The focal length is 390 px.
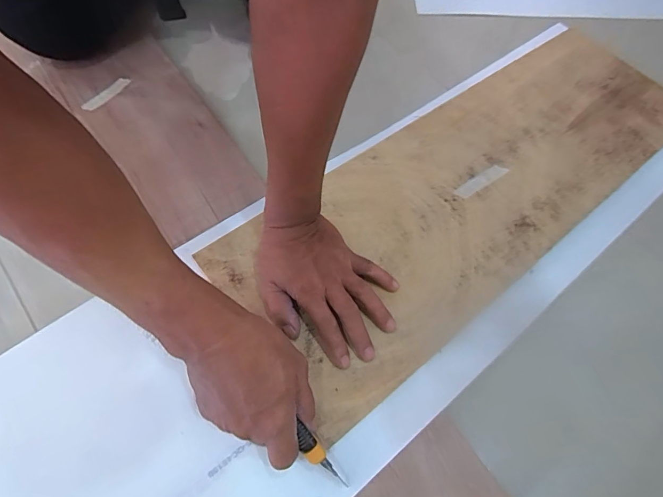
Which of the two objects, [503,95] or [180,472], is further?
[503,95]

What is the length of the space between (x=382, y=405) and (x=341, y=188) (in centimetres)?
25.5

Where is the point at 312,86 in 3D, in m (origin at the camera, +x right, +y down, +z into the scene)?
(-0.012, -0.112, 0.269)

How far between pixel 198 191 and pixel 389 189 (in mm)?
232

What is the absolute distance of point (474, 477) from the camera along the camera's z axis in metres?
0.344

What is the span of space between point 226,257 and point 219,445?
0.184 m

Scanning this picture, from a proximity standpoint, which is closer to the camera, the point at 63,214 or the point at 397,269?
the point at 63,214

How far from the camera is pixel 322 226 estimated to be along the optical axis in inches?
16.63

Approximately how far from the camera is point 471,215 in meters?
0.458

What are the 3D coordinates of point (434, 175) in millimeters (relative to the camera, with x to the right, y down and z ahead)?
(133, -93, 485)

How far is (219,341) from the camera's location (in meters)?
0.297

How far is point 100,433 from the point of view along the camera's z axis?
36.7cm

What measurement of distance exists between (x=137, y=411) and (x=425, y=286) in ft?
1.006

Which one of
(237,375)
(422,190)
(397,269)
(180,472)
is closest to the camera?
(237,375)

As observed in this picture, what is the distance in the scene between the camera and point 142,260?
27.8cm

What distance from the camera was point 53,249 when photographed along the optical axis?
0.259 metres

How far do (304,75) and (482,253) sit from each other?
0.940ft

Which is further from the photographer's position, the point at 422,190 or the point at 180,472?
the point at 422,190

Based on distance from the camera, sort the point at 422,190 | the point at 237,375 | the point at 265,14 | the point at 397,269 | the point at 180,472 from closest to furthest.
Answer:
the point at 265,14
the point at 237,375
the point at 180,472
the point at 397,269
the point at 422,190

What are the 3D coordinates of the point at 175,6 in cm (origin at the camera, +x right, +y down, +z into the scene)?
(-20.2, -31.9, 53.1)

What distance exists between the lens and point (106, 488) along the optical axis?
35.0 cm

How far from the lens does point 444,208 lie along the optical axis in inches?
18.28

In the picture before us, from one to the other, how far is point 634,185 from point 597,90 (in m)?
0.155
